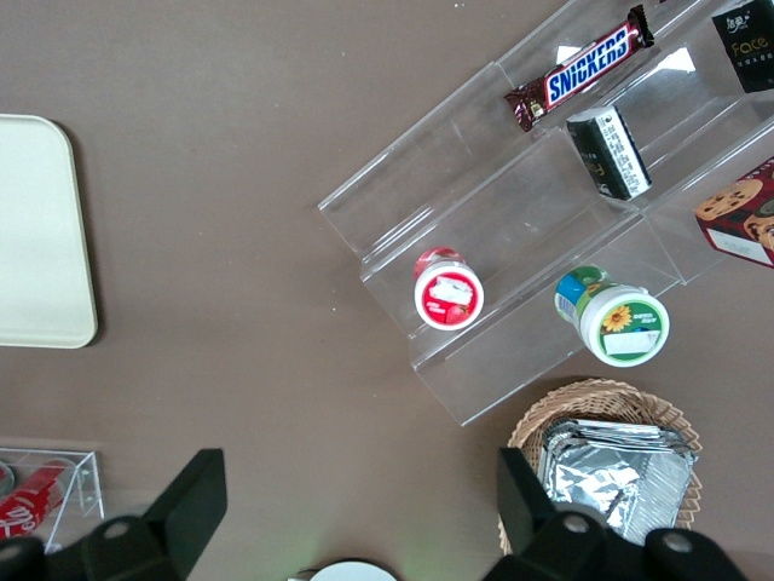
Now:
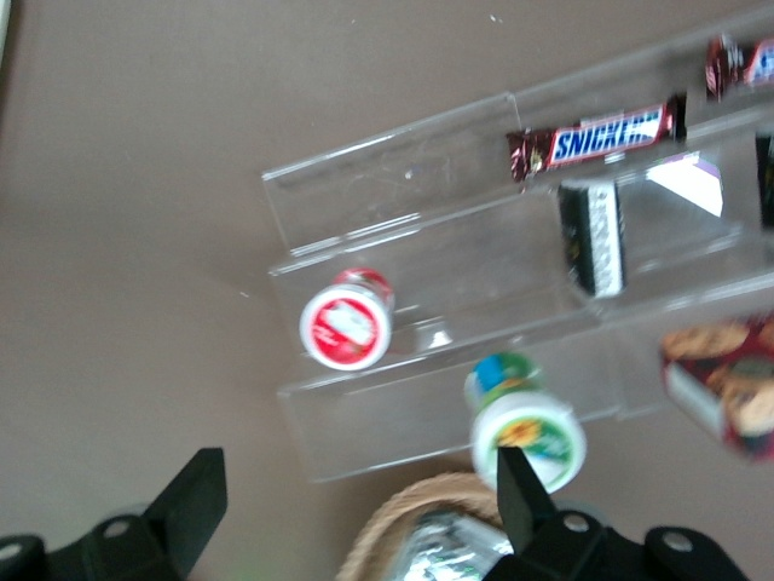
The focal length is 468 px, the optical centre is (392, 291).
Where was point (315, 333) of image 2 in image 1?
[429, 309]
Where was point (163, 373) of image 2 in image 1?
[293, 396]
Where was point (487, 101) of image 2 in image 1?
[477, 75]
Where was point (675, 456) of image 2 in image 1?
[740, 307]
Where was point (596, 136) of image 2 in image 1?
[579, 69]
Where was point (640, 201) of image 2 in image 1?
[635, 109]
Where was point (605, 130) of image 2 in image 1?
[585, 61]
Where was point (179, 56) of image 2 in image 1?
[217, 137]
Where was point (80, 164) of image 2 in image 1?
[169, 254]
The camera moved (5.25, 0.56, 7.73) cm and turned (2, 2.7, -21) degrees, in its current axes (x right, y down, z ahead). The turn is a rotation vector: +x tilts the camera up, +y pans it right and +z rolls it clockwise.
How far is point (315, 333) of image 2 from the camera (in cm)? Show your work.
In image 1: (429, 309)
Lens distortion: small
Without the rotation = (429, 309) rotated by (-2, -2.7, 21) degrees = (396, 333)
Shift in x = 396 - 315 = 81 px
Pixels from centre = 396 - 392 = 4 px
Depth = (focal length · move right - pixels from centre · move ahead) / shift = (468 · 5.25 - 4 · 7.73) / 81 = (2457 - 30.92) / 81 = 2426.08 / 81 = 30.0 cm
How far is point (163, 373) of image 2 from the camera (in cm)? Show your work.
In image 1: (293, 396)
Lens distortion: small
Without the rotation = (293, 396) rotated by (-2, -2.7, 21) degrees = (235, 367)
Shift in x = 235 - 163 = 72 px
Pixels from centre = 235 - 392 = -157 px
Depth = (focal length · move right - pixels from centre · move ahead) / shift = (468 · 5.25 - (-157) · 7.73) / 72 = (2457 - (-1213.61)) / 72 = 3670.61 / 72 = 51.0 cm
